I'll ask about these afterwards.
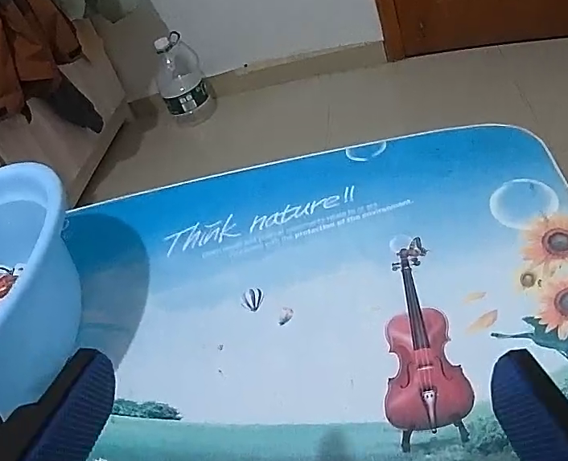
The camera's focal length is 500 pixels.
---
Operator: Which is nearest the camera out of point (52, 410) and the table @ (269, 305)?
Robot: point (52, 410)
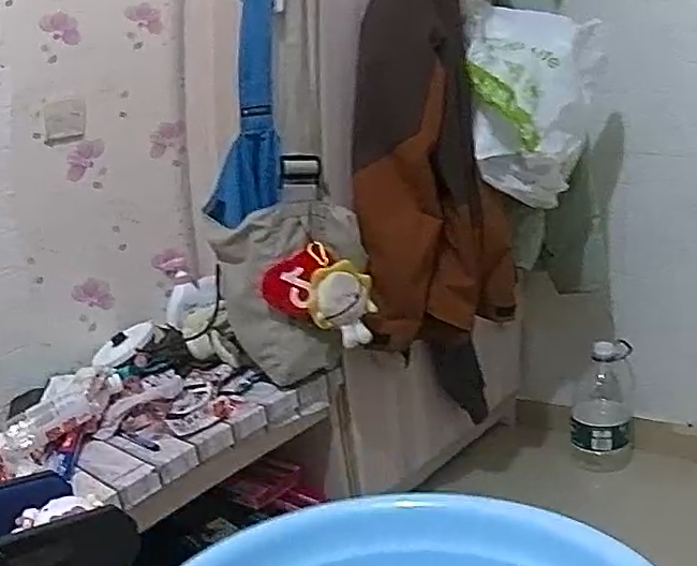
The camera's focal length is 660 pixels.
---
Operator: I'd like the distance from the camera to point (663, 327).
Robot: approx. 58.5 inches
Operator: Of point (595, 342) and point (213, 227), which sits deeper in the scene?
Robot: point (595, 342)
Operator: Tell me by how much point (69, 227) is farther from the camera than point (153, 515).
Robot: approx. 12.3 inches
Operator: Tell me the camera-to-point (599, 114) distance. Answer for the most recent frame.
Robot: approx. 59.0 inches
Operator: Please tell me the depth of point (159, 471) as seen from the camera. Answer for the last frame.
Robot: approx. 36.4 inches
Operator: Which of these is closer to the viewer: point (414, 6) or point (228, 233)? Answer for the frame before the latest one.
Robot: point (228, 233)
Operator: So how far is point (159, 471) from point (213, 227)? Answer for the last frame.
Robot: approx. 17.4 inches
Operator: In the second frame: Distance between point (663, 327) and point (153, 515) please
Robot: approx. 48.7 inches
